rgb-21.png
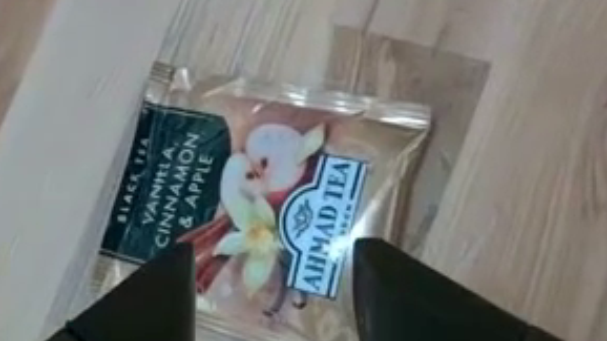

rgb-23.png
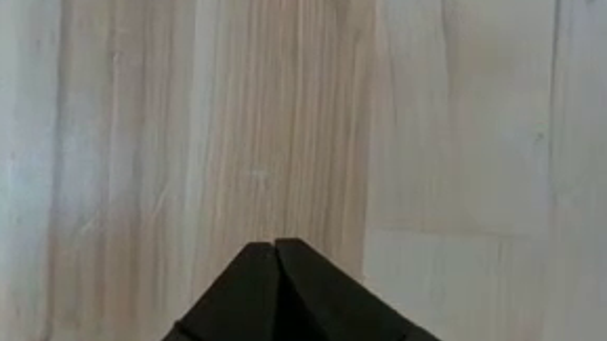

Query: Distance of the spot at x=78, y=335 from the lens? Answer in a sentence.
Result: The distance from the camera to the spot at x=78, y=335 comes out to 16.3 centimeters.
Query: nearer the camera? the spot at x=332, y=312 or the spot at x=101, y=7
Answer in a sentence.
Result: Checking the spot at x=332, y=312 against the spot at x=101, y=7, the one with less depth is the spot at x=332, y=312.
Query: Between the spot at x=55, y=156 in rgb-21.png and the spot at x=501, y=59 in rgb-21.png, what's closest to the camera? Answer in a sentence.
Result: Comparing the spot at x=55, y=156 in rgb-21.png with the spot at x=501, y=59 in rgb-21.png, the nearer to the camera is the spot at x=501, y=59 in rgb-21.png.
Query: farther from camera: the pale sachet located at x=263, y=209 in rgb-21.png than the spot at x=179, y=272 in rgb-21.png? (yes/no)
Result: yes
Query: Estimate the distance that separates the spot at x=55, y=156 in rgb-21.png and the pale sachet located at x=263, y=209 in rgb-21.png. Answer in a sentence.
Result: The estimated distance from the pale sachet located at x=263, y=209 in rgb-21.png to the spot at x=55, y=156 in rgb-21.png is 7.0 centimeters.
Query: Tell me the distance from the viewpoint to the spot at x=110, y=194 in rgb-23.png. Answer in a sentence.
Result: The distance from the camera to the spot at x=110, y=194 in rgb-23.png comes out to 16.4 centimeters.
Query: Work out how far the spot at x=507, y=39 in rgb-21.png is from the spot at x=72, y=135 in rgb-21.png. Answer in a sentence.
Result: In the real scene, the spot at x=507, y=39 in rgb-21.png and the spot at x=72, y=135 in rgb-21.png are separated by 12.0 centimeters, point to point.
